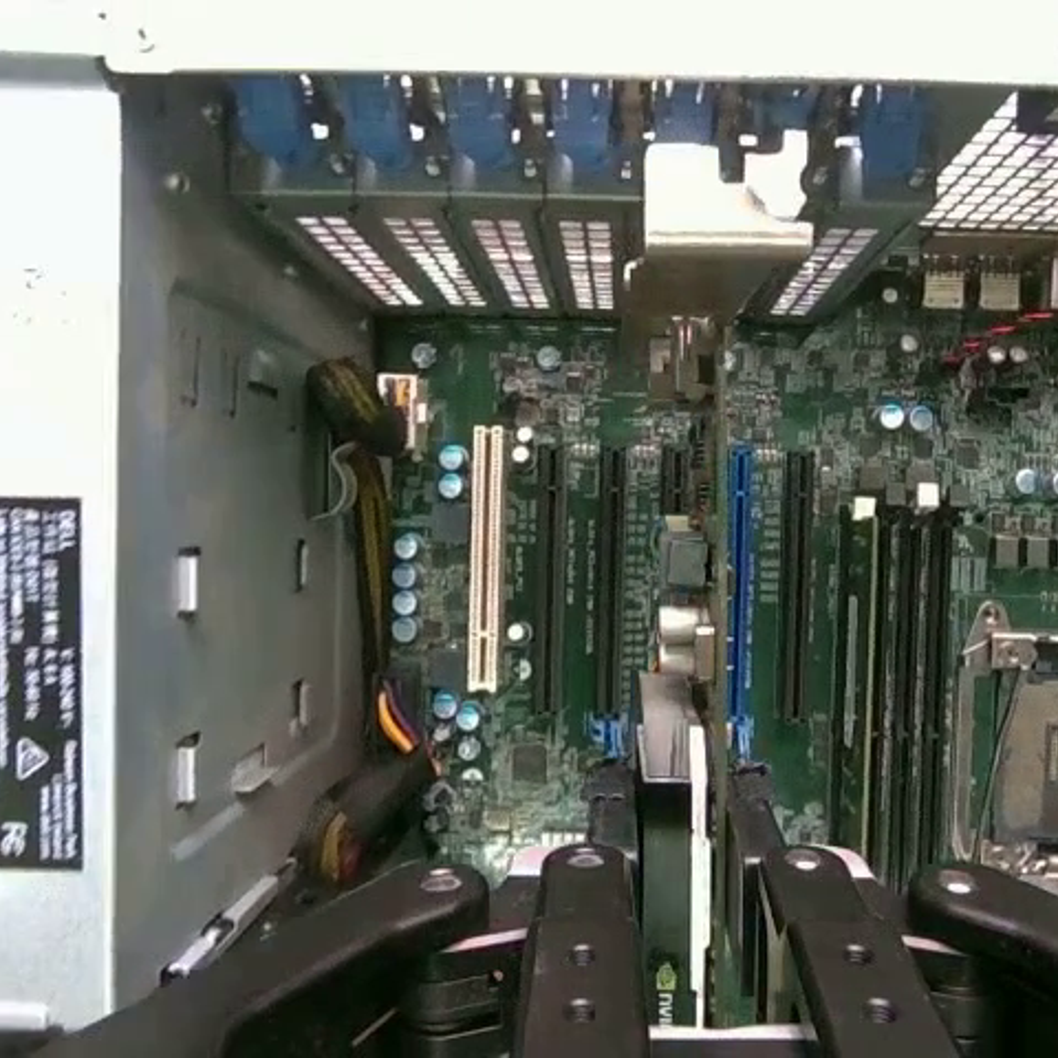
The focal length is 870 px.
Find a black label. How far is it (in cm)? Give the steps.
Position in the image: (1, 556)
Edge pixels: (4, 499), (4, 865)
Apparent size = 865 - 499 = 366 px
Real size ≈ 6.3 cm
Distance from the camera = focal length * real size / apparent size = 870 * 6.3 / 366 = 15.0 cm
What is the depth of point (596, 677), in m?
0.285
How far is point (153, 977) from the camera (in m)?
0.161
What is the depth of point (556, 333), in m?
0.288
